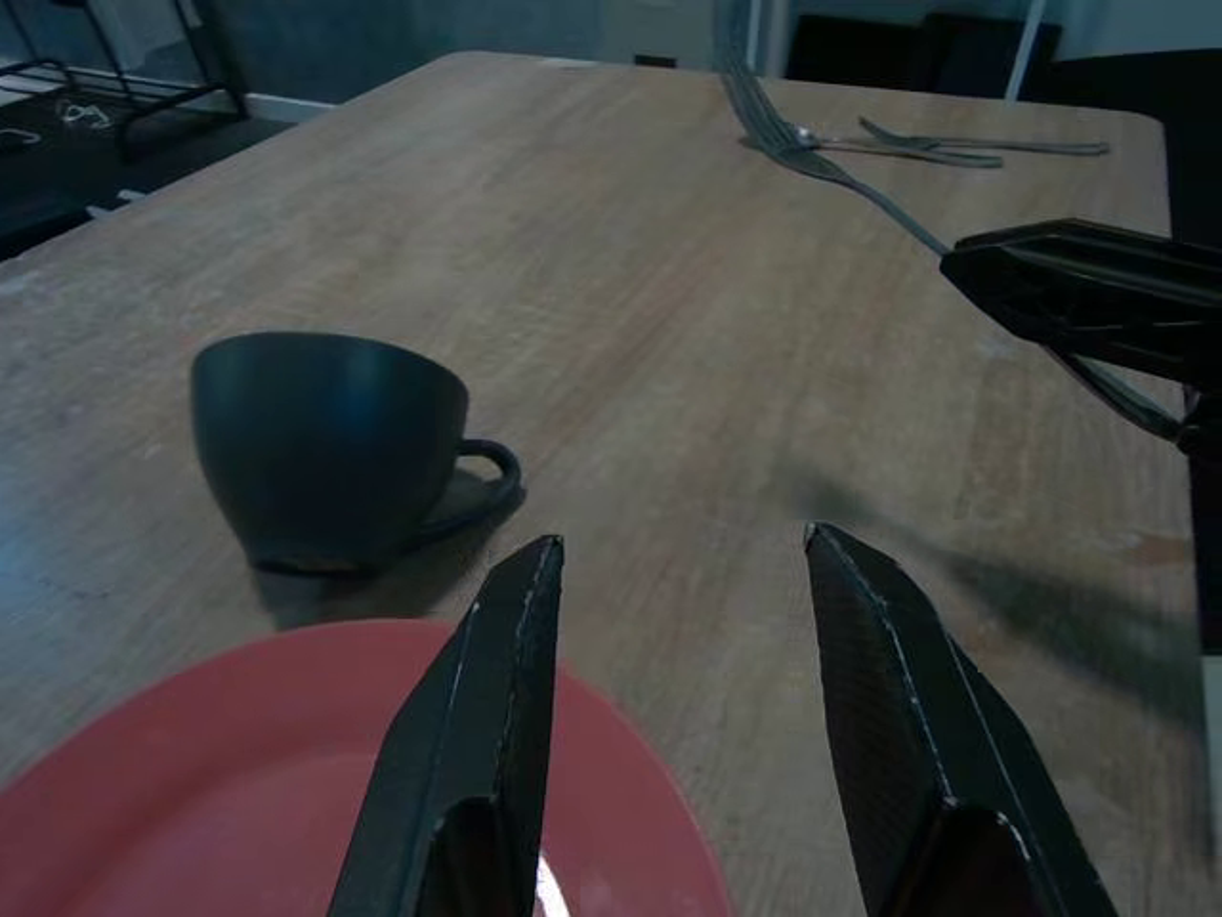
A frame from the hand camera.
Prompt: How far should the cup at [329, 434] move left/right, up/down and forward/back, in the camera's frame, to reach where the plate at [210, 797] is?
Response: 2.3 cm left; 9.9 cm down; 2.4 cm back

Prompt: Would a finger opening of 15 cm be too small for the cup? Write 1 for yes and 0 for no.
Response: 0

